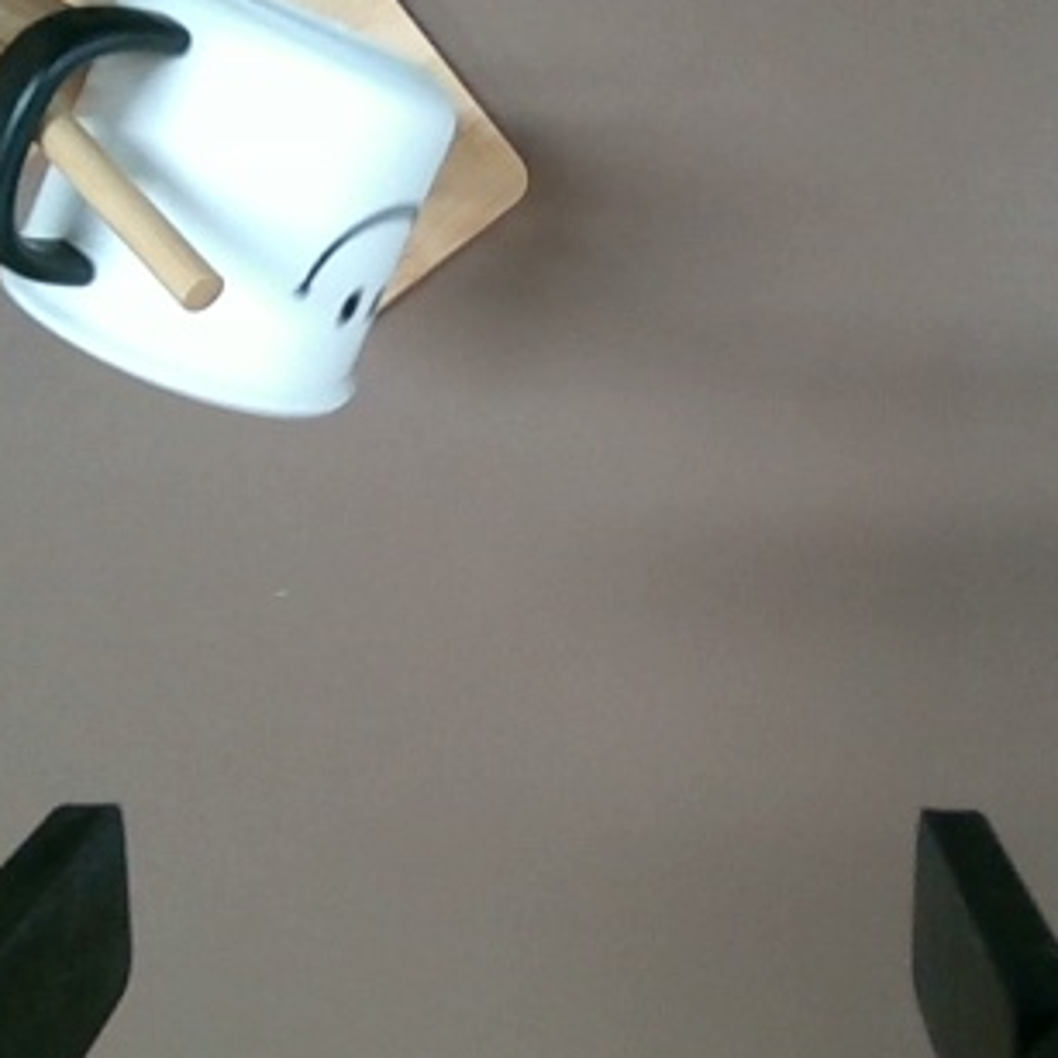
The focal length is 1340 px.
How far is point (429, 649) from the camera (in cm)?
61.2
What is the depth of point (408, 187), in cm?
33.9
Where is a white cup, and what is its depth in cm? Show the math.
Location: (287, 139)
Edges: (139, 378), (307, 15)
Apparent size = sqrt((307 - 139)^2 + (378 - 15)^2) = 400 px
Actual size ≈ 9.6 cm
Distance = focal length * actual size / apparent size = 1340 * 9.6 / 400 = 32.2 cm
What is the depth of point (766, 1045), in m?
0.621
